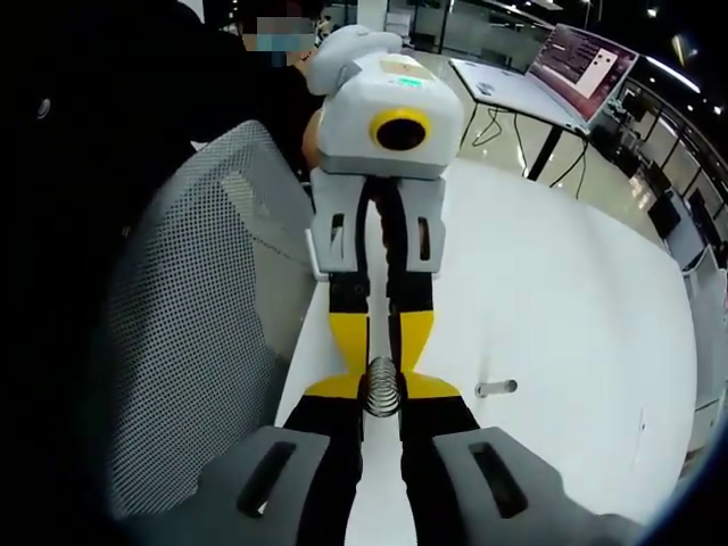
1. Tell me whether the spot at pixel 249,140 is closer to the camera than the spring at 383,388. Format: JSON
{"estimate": false}
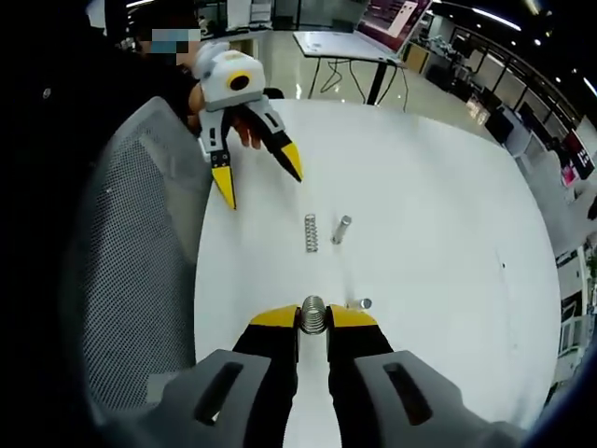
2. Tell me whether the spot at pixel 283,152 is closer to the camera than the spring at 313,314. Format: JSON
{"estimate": false}
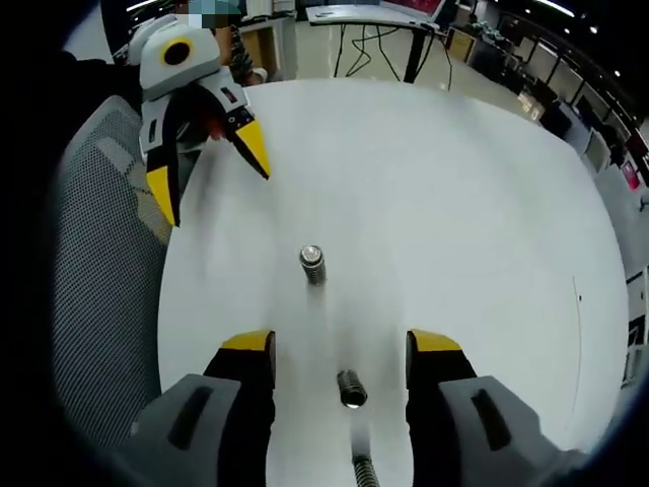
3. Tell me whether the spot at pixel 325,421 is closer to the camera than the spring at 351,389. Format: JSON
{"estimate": false}
